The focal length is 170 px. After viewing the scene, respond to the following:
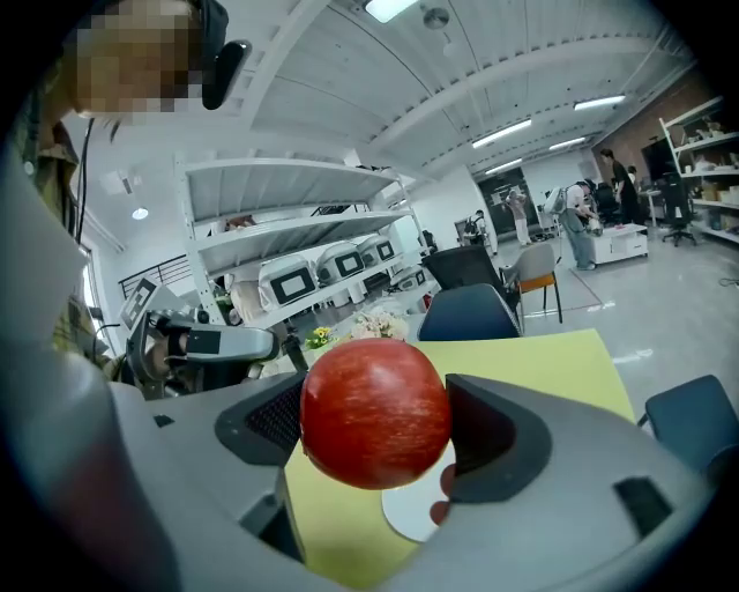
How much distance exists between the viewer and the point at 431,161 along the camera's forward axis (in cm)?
371.4

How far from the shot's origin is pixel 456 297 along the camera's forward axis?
75.4 centimetres

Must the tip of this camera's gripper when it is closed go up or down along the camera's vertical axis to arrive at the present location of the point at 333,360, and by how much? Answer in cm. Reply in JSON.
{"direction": "up", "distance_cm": 2.1}

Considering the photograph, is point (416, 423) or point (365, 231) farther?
point (365, 231)

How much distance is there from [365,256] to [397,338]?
1.125 m

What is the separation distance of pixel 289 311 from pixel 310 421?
2.743 feet

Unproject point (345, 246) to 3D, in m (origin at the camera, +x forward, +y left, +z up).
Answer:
(1.241, 0.207, 0.321)

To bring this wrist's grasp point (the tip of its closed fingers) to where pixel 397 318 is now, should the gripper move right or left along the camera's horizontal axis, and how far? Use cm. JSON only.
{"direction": "right", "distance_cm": 7.0}

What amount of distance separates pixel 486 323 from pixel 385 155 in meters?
3.358

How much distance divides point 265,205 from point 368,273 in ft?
3.530

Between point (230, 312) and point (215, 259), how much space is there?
2.036 ft

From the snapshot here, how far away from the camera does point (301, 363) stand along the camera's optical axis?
0.885m

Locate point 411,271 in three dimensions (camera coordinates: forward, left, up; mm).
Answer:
(1892, -415, 217)

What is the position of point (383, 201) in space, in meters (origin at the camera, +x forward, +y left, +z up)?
(2.259, -0.135, 1.234)

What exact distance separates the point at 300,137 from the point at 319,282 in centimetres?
178.1

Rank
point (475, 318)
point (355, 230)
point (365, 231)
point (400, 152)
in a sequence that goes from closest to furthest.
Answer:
point (475, 318) → point (355, 230) → point (365, 231) → point (400, 152)

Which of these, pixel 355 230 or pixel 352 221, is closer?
pixel 352 221

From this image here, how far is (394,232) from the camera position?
7.414 ft

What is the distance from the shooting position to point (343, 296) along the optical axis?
4.718m

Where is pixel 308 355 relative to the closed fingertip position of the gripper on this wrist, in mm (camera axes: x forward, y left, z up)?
(911, 403, -354)

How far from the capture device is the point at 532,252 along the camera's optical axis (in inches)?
40.21

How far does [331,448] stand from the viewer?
55 millimetres

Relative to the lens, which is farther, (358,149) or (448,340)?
(358,149)

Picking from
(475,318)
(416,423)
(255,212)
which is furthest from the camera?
(255,212)

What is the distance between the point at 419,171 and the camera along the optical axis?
3.763 m

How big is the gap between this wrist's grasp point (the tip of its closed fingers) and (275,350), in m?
0.088

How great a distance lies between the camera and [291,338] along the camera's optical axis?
86.2cm
